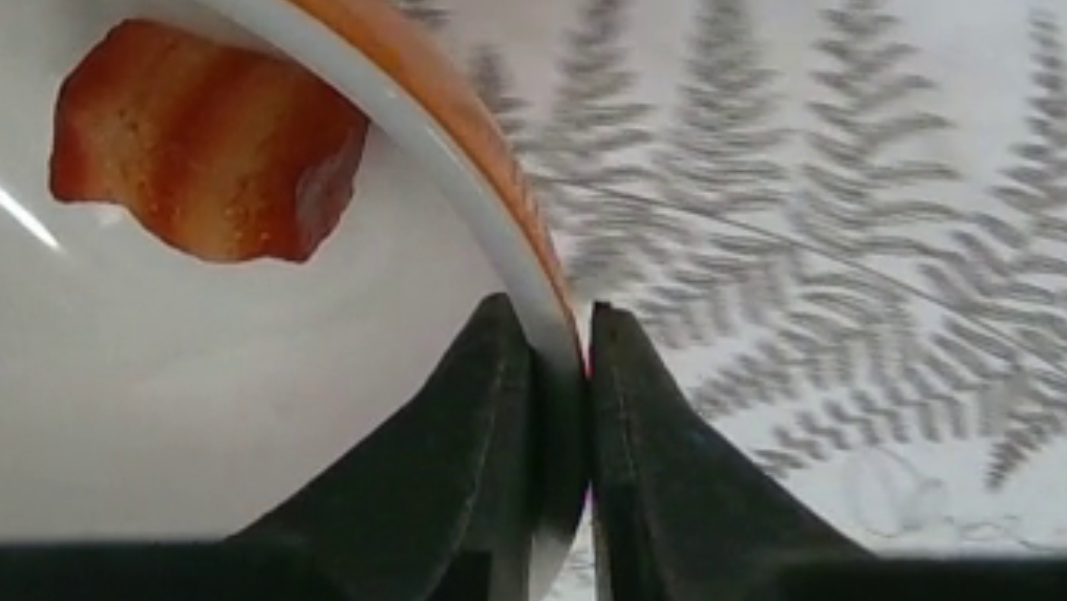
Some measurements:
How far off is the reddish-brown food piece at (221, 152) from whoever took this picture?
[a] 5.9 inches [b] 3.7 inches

[a]

